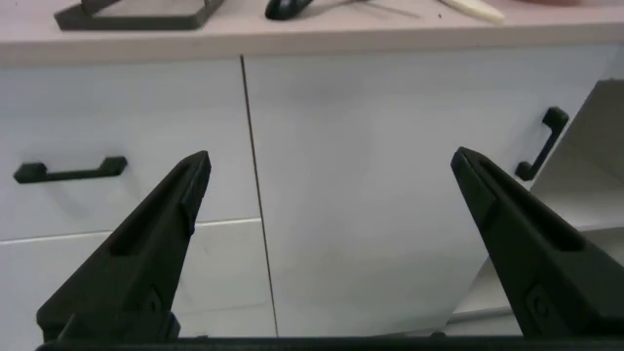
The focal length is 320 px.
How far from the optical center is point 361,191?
0.41 metres

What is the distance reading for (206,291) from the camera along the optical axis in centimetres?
50.9

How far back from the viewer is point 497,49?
1.000 feet

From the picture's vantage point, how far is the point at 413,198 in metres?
0.43

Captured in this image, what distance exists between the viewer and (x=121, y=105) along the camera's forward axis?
0.971ft

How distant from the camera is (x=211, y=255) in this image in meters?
0.46

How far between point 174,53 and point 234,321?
19.37 inches

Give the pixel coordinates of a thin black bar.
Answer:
(312,343)

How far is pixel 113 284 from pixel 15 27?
13.13 inches

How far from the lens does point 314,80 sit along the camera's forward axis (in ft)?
0.99

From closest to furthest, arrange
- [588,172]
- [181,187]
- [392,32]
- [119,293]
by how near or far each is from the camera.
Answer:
[119,293], [181,187], [392,32], [588,172]

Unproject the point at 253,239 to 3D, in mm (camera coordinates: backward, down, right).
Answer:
(-444, 84, -80)

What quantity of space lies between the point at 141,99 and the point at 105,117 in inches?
1.67

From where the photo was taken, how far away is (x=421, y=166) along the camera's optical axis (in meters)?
0.40

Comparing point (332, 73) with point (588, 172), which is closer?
point (332, 73)

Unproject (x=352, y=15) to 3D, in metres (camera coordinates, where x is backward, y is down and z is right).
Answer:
(-0.300, -0.156, 0.040)

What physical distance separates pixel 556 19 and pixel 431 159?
0.18 metres

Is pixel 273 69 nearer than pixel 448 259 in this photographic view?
Yes
